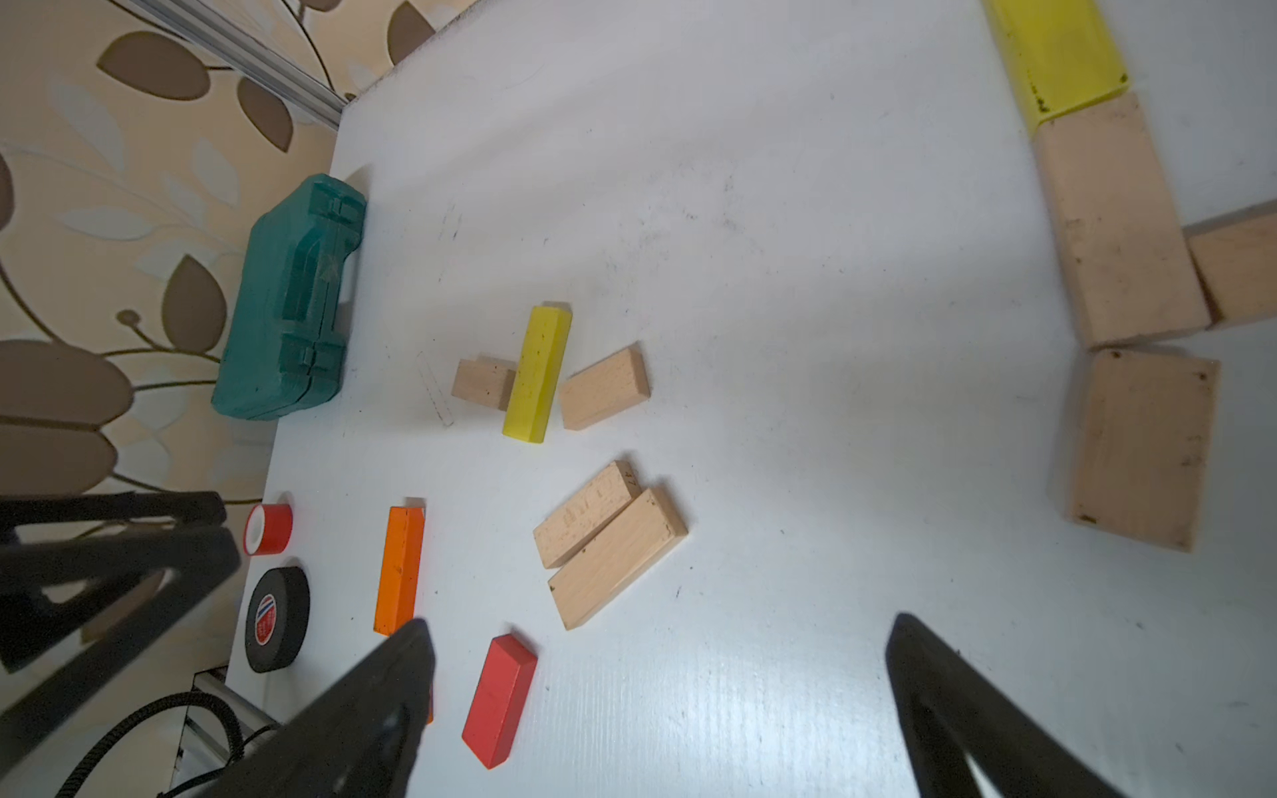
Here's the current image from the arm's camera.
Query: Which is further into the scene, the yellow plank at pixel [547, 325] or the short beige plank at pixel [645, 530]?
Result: The yellow plank.
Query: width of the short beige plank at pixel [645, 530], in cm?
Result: 3.1 centimetres.
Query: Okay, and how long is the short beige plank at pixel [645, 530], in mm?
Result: 90 millimetres.
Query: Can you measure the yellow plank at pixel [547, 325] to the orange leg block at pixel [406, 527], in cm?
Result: 19.4 centimetres.
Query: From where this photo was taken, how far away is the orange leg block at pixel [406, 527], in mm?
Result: 357 millimetres.
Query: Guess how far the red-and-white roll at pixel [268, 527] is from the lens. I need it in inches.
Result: 18.6 inches.
